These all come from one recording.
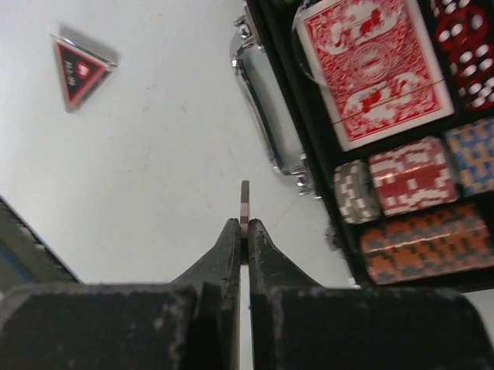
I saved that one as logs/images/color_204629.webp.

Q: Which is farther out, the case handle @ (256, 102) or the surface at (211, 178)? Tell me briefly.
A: The farther one is the surface at (211, 178).
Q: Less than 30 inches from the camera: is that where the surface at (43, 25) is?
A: yes
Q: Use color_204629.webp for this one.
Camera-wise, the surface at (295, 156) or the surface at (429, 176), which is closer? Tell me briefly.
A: I'd say the surface at (429, 176).
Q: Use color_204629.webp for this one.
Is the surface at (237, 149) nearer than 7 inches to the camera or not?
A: no
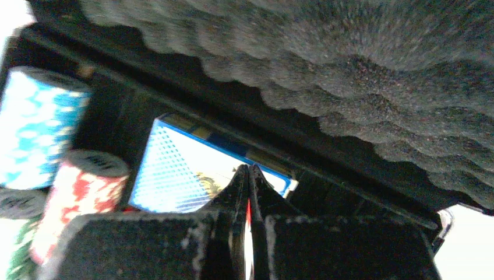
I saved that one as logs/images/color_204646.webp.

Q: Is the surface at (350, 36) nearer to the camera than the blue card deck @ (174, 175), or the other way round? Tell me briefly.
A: The surface at (350, 36), by the look of it.
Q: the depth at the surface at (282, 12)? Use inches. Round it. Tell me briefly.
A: Its depth is about 3 inches.
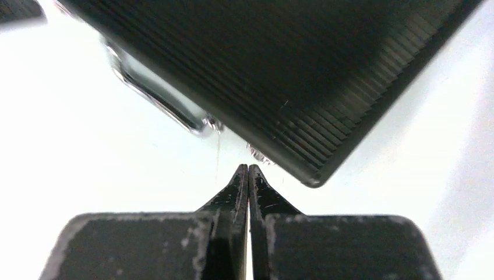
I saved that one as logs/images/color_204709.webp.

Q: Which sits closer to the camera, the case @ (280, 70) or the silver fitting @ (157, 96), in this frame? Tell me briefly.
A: That's the case.
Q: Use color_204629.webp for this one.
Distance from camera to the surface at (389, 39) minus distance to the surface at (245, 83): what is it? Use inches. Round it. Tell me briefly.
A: -2 inches, approximately.
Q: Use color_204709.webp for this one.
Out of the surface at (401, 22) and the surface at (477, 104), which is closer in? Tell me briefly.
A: The surface at (401, 22) is closer.
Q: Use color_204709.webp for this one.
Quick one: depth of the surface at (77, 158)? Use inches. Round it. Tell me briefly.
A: Close to 10 inches.
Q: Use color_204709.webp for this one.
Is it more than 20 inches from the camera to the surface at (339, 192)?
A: no
